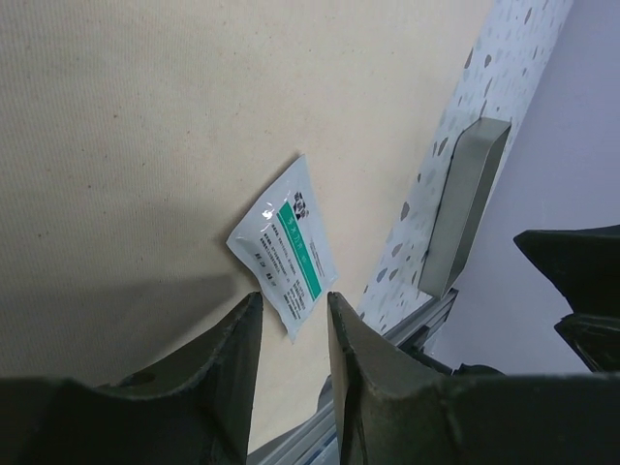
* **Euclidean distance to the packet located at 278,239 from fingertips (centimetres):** 2.6
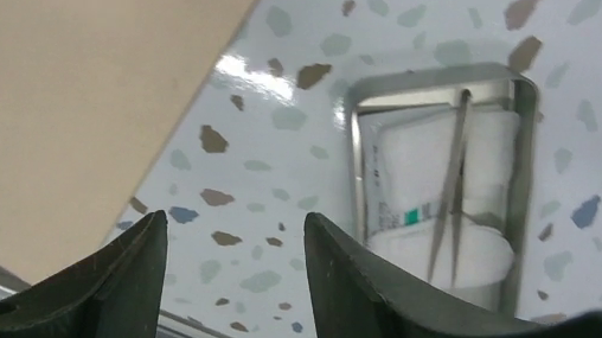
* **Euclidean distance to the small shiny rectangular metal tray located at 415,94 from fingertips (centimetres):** 14.3
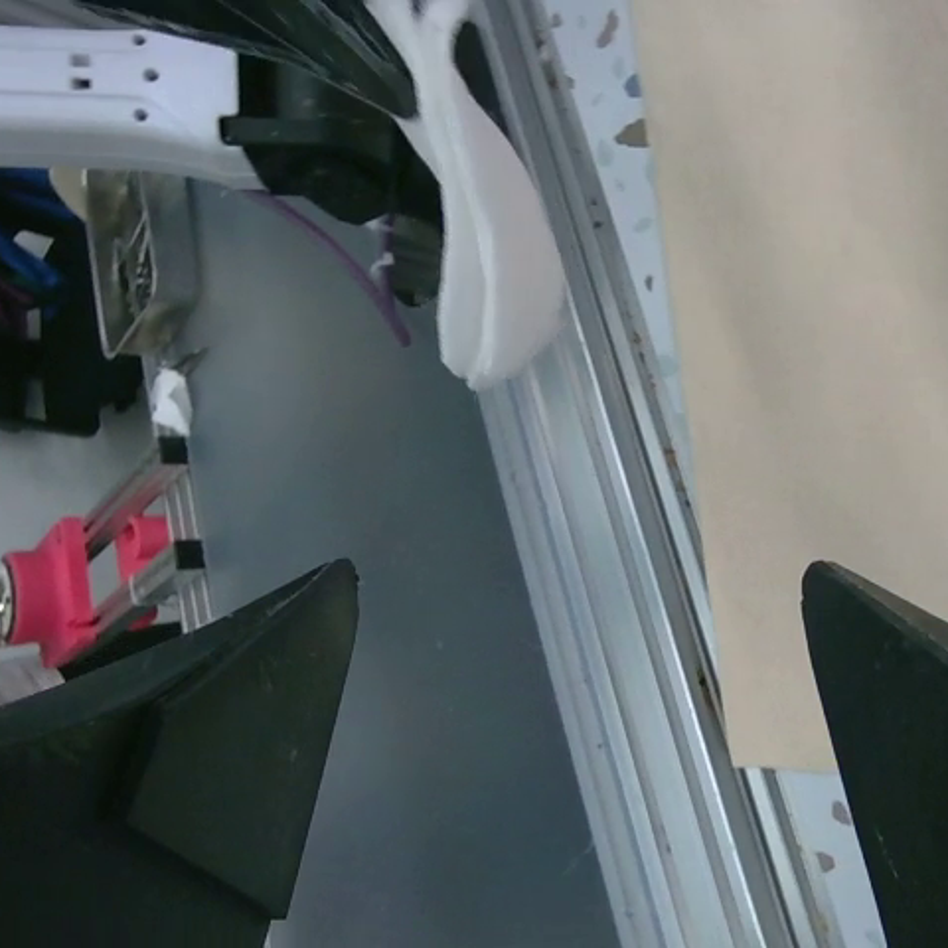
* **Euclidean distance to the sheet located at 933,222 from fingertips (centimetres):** 23.6
